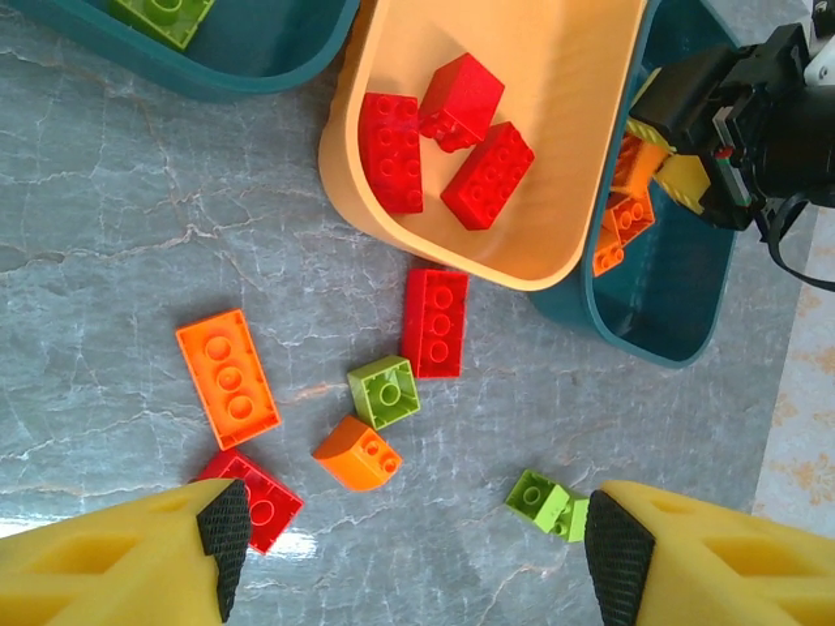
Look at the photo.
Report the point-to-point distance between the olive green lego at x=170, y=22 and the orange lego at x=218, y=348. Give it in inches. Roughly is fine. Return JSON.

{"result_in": 6}

